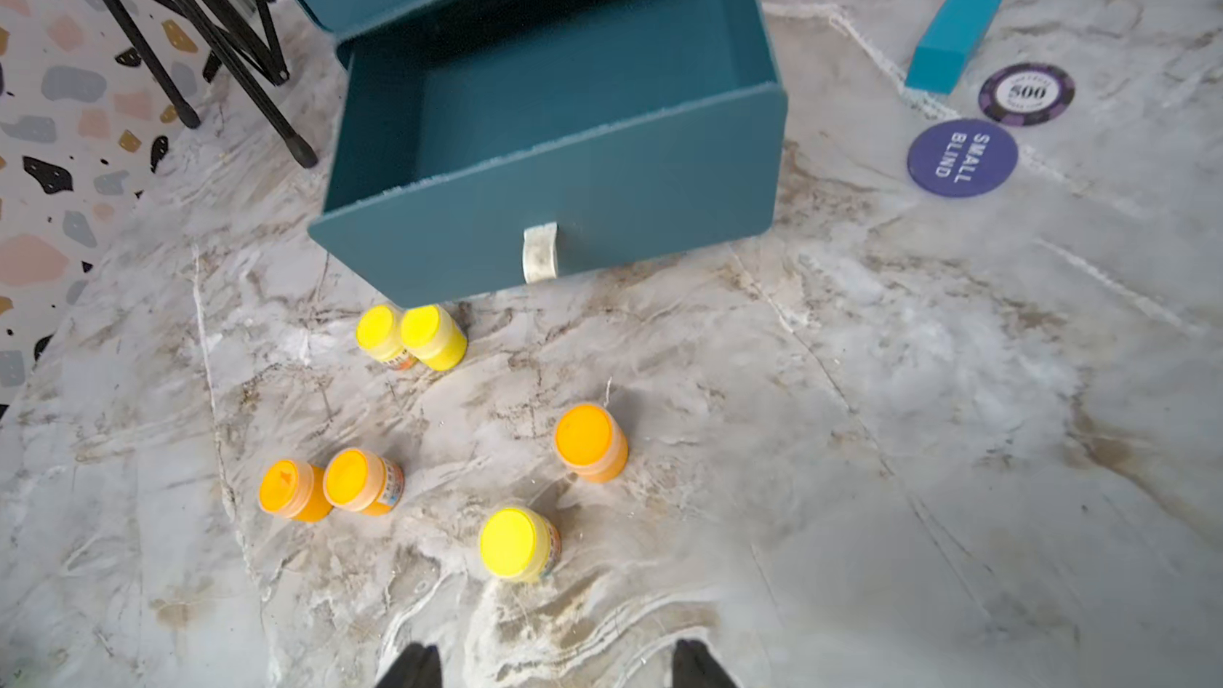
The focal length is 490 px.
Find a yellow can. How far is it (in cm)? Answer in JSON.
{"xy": [516, 543], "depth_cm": 23.8}
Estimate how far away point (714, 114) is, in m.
0.16
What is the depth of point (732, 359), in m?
0.27
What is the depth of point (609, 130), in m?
0.16
